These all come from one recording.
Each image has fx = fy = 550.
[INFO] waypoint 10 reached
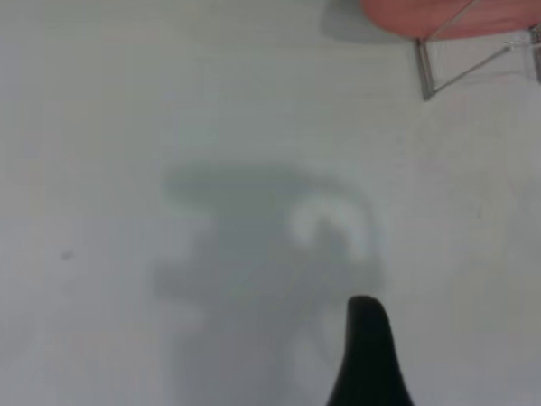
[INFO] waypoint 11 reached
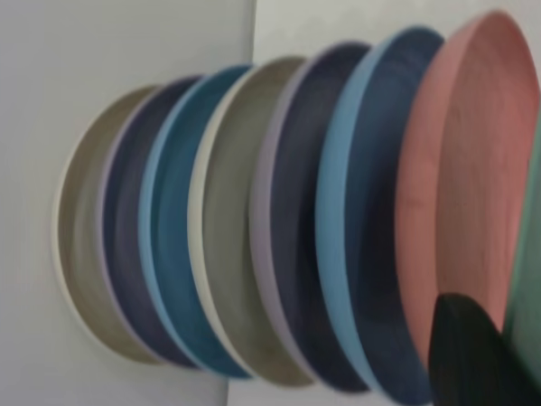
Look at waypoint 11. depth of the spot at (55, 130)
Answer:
410 mm
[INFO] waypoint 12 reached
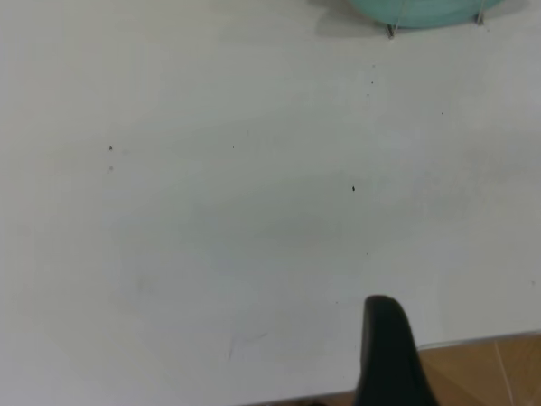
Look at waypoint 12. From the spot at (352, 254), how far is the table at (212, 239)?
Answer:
115 mm
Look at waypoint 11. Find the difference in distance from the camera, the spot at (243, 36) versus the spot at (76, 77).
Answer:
131 mm
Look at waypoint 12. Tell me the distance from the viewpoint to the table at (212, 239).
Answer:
455 mm
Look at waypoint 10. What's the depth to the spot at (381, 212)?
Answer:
409 mm
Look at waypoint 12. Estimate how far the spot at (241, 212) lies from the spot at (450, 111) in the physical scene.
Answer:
204 mm
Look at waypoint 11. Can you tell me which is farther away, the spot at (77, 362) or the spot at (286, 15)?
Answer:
the spot at (286, 15)
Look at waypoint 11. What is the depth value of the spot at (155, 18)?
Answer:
487 mm
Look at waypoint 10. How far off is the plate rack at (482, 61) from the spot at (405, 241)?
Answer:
144 mm
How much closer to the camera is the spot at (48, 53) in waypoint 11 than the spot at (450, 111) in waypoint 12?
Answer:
77 mm
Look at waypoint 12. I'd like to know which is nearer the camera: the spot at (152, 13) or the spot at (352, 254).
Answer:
the spot at (352, 254)
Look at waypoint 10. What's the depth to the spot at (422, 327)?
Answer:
410 mm
